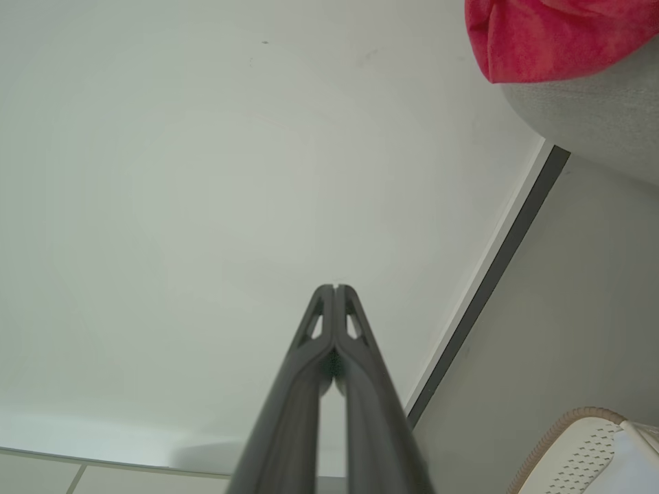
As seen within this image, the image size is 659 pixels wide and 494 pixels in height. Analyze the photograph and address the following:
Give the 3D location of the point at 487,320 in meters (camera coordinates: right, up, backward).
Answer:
(0.380, -0.179, -0.790)

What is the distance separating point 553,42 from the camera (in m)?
0.202

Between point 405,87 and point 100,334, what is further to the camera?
point 100,334

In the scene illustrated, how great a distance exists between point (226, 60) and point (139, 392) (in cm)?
86.1

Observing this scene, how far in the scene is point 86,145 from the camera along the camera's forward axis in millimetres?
614

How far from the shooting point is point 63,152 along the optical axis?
2.023ft

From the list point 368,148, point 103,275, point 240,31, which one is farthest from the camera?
point 103,275

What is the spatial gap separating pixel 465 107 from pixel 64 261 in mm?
857

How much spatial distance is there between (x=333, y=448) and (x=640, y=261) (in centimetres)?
90.0

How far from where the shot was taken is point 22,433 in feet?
3.091

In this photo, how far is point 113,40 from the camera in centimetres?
54.6

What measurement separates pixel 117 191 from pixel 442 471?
99.7cm

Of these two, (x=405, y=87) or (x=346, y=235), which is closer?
(x=405, y=87)

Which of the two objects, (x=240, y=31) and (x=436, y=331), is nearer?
(x=240, y=31)

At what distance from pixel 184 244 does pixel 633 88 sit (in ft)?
2.337

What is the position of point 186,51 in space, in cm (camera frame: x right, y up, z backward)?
(-22.8, 31.1, -55.7)

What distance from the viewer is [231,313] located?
793 millimetres

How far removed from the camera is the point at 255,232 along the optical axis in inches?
27.62

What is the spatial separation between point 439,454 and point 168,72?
3.441 feet

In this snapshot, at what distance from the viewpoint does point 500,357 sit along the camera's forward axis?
72.2 cm

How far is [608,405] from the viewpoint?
1.530ft

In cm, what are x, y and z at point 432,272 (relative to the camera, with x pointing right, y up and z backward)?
(23.1, -5.7, -75.5)

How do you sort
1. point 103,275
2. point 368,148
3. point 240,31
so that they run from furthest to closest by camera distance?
point 103,275 → point 368,148 → point 240,31
